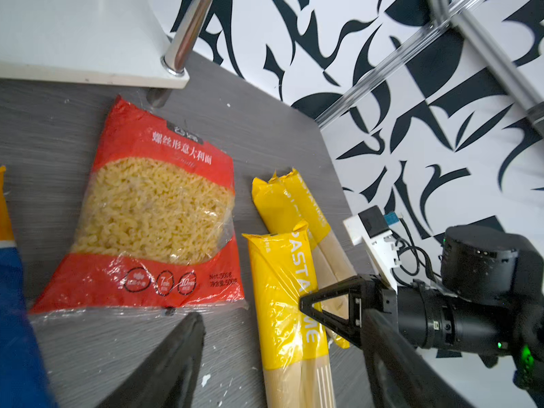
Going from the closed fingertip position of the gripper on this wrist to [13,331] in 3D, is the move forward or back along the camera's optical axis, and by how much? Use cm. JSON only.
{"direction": "forward", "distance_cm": 5.4}

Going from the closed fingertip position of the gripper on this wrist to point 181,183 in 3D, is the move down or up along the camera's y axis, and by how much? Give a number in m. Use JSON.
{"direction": "up", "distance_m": 0.070}

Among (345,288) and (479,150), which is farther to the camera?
(479,150)

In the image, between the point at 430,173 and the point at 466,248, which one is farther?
the point at 430,173

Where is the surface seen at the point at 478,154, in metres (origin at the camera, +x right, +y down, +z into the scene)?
(0.509, -0.114, 0.543)

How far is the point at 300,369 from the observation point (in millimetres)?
274

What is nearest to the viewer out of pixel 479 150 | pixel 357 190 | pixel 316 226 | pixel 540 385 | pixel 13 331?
pixel 13 331

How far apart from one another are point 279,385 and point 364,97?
792 millimetres

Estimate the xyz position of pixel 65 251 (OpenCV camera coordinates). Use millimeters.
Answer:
(-183, 39, 210)

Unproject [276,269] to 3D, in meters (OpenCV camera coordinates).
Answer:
(0.007, 0.075, 0.284)

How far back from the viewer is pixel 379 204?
70.8 centimetres

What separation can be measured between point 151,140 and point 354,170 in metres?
0.66

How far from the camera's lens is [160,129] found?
10.80 inches

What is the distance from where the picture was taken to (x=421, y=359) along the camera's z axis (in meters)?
0.07

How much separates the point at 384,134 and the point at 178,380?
0.78 meters

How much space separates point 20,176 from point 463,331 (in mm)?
418

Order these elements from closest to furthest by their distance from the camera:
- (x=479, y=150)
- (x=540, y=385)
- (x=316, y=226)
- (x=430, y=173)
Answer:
(x=540, y=385) → (x=316, y=226) → (x=479, y=150) → (x=430, y=173)

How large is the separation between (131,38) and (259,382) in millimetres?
417

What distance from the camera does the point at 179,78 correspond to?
11.96 inches

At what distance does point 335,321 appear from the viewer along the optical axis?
26.1 cm

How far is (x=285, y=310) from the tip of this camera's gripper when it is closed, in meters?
0.20

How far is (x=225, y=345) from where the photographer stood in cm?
27.4

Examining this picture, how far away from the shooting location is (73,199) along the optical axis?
0.748 ft

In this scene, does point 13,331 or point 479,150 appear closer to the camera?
point 13,331

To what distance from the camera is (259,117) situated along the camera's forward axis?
1.779ft

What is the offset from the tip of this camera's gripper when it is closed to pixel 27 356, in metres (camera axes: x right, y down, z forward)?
(-0.158, 0.043, 0.056)

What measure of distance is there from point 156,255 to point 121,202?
0.06m
